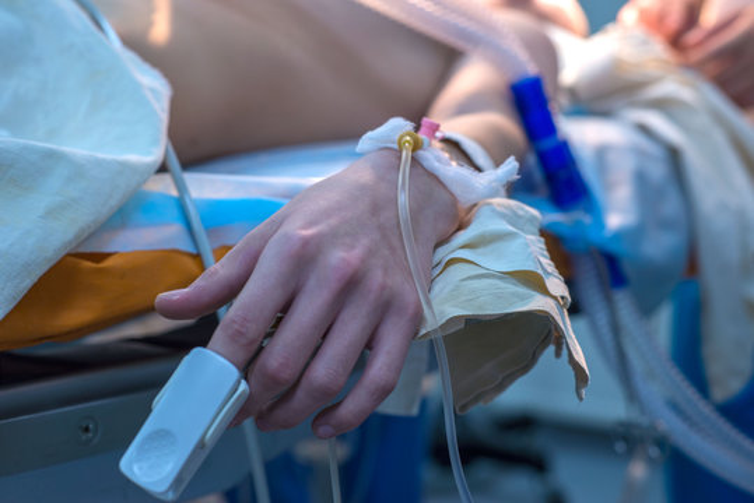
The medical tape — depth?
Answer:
55.5 centimeters.
